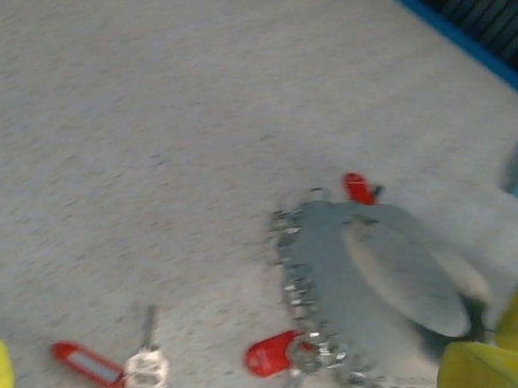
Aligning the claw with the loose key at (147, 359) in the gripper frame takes 47 millimetres left and 134 millimetres down.
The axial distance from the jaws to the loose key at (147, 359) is 127 millimetres.
